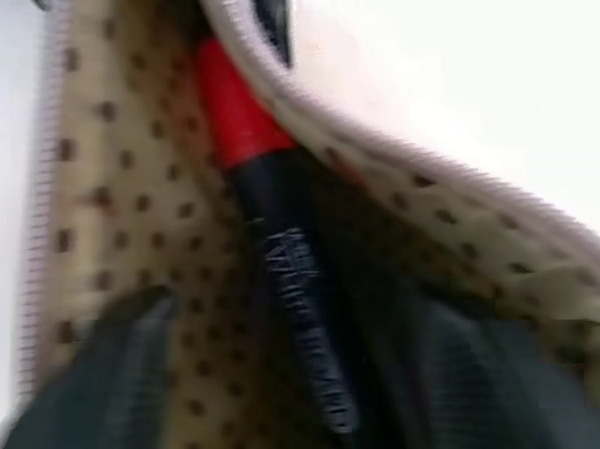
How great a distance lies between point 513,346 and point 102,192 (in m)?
0.068

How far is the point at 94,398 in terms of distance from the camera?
0.205 feet

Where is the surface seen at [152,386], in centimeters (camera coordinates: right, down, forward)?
(-2.0, 2.3, 7.3)

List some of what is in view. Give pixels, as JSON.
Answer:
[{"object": "black marker", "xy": [294, 281]}]

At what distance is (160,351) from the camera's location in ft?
0.258

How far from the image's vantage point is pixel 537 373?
6.7 cm

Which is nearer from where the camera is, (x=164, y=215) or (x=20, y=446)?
(x=20, y=446)

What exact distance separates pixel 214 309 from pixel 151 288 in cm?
1.9

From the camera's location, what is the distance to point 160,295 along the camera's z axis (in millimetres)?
93

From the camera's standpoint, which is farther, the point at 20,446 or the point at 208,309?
the point at 208,309

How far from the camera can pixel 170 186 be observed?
0.354 feet

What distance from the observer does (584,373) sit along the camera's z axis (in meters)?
0.078

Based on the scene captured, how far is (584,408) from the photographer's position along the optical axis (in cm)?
6.3

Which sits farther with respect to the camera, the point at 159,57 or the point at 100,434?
the point at 159,57

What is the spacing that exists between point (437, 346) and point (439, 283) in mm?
19

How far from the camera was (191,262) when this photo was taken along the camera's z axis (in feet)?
0.352

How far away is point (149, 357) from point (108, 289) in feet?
0.068

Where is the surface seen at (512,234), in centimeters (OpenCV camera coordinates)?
(3.1, 0.2, 8.1)
